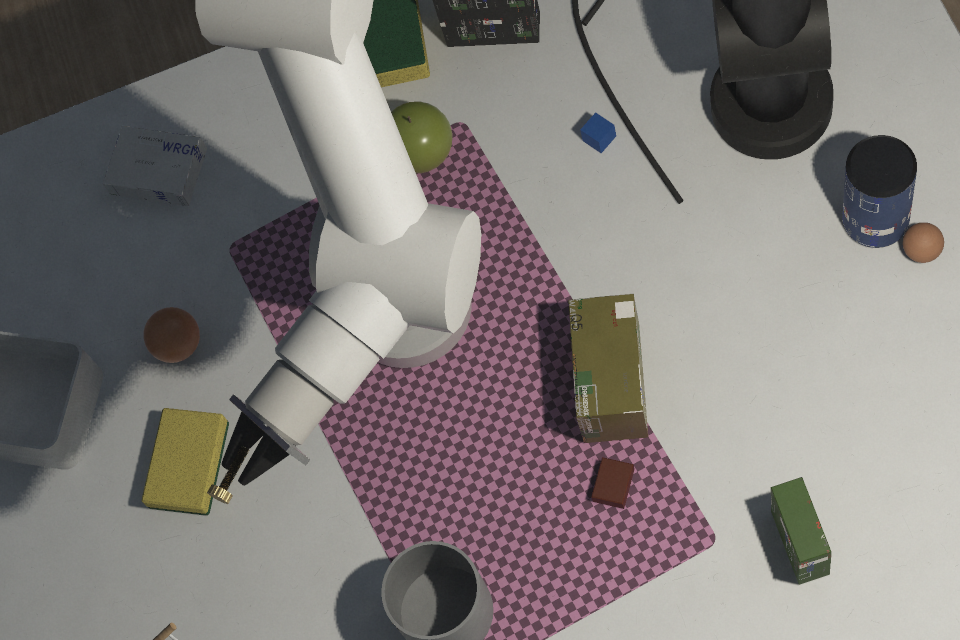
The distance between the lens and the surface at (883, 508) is 178 centimetres.
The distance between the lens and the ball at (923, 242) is 183 centimetres.
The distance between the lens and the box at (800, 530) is 170 centimetres.
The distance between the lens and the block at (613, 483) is 181 centimetres.
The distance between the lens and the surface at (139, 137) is 202 centimetres.
